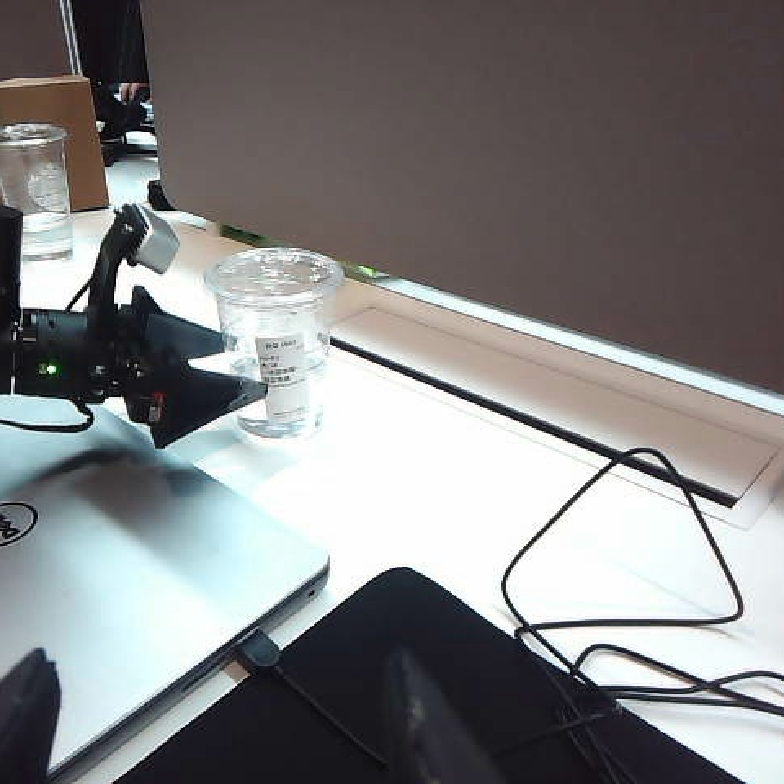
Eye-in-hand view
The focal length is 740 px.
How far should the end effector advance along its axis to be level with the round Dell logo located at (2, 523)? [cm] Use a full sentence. Measured along the approach axis, the fingertips are short of the round Dell logo located at (2, 523) by 26 cm.
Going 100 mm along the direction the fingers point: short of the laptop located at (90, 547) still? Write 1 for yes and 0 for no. 1
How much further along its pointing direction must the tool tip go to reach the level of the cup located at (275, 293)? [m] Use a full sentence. In the pointing direction, the distance still to close between the jaws and the cup located at (275, 293) is 0.38 m.
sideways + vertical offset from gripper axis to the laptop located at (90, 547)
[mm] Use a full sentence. It's 109 mm to the left and 209 mm down in the gripper's frame.
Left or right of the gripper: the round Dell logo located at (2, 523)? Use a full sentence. Horizontally, the round Dell logo located at (2, 523) is offset from the gripper to the left.
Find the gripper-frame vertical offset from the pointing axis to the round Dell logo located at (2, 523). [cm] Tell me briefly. Move 21 cm down.
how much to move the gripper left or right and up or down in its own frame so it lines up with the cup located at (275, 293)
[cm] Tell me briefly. Move 1 cm to the left and 12 cm down.
